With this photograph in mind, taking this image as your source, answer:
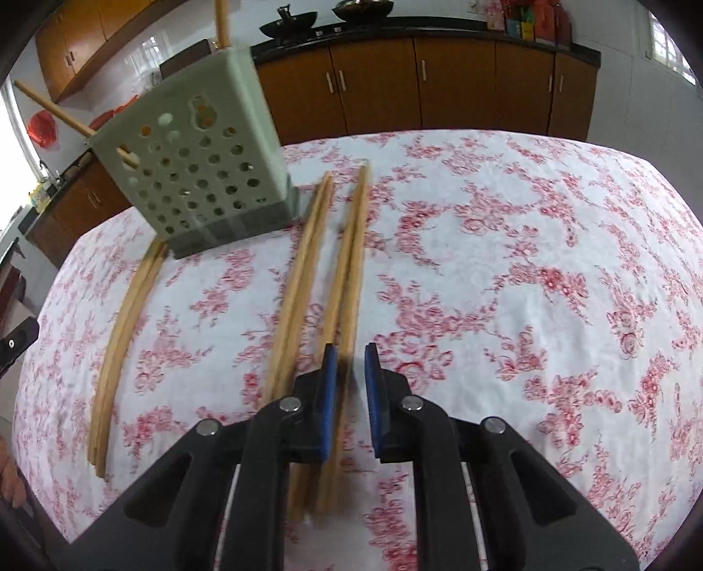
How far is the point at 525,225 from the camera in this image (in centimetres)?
16.8

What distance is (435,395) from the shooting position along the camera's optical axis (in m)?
0.115

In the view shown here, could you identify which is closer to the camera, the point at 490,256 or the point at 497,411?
the point at 497,411

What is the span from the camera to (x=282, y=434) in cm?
6.7

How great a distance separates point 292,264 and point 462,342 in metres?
0.118

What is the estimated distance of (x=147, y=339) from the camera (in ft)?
0.537

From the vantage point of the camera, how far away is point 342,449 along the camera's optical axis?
10.8cm

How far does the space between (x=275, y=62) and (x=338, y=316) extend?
129.6 cm

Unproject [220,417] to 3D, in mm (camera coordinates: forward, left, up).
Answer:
(123, 71, -71)

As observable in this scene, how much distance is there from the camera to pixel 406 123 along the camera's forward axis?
1155 millimetres

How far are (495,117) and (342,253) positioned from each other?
4.805 ft

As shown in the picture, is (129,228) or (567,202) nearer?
(567,202)

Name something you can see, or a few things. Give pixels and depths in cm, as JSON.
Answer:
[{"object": "green holder", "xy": [206, 176], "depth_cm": 15.9}, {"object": "table", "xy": [527, 264], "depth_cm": 14.8}]

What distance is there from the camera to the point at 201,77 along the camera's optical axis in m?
0.100

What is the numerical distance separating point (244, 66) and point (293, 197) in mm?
116

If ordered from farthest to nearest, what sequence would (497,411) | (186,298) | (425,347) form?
(186,298)
(425,347)
(497,411)

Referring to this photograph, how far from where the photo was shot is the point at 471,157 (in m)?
0.233

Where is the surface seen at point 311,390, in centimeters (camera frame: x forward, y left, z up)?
(9.0, 1.4, -3.7)
